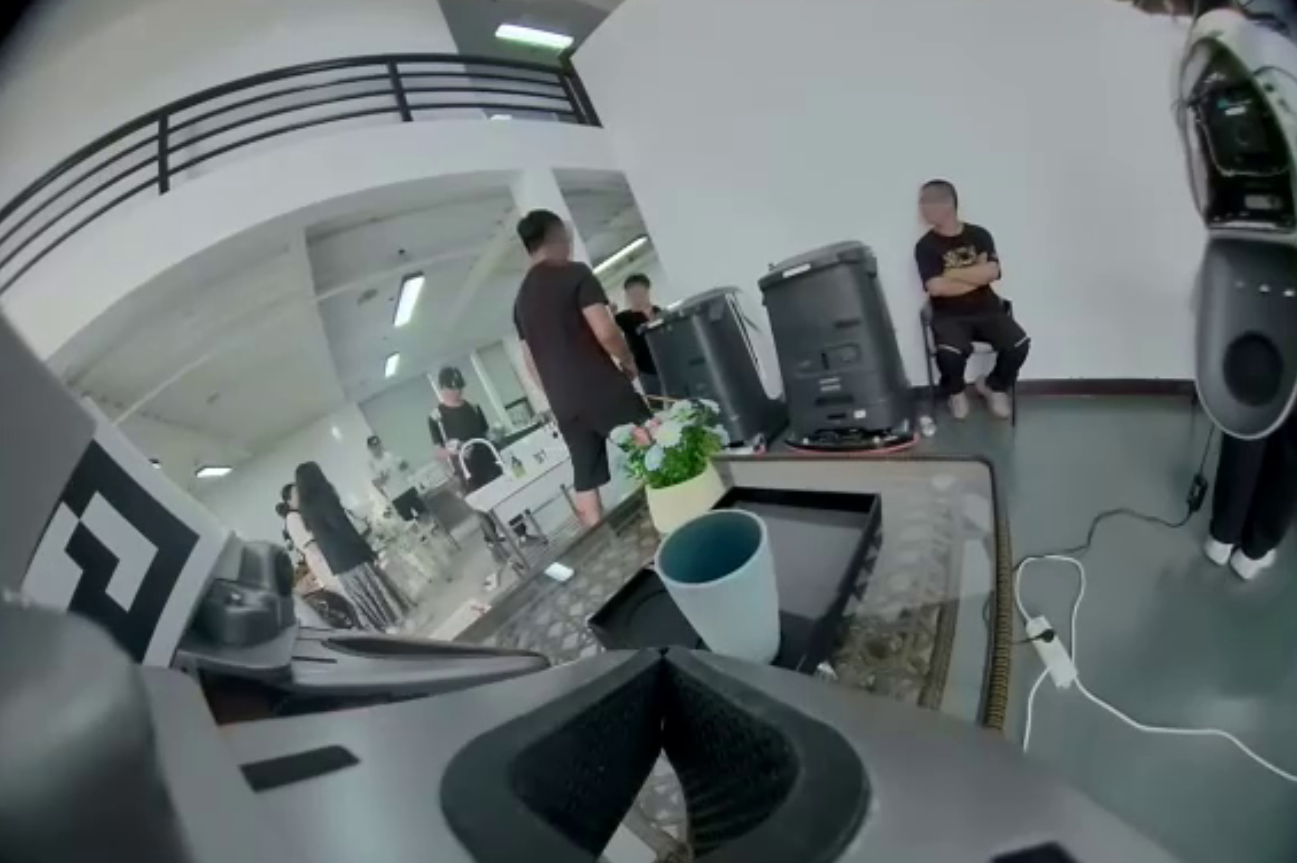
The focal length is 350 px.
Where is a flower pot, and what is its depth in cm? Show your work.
Position in the image: (676, 503)
Edges: (649, 515), (719, 480)
Apparent size = √((719 - 649)² + (515 - 480)²) = 78 px
Real size ≈ 12.0 cm
Distance = focal length × real size / apparent size = 350 × 12.0 / 78 = 53.8 cm
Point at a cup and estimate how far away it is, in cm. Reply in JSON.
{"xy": [738, 623], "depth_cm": 22.1}
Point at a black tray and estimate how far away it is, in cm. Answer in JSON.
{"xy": [820, 533], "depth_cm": 40.0}
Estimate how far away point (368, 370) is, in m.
3.294
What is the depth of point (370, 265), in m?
2.114
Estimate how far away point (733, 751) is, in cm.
6.8
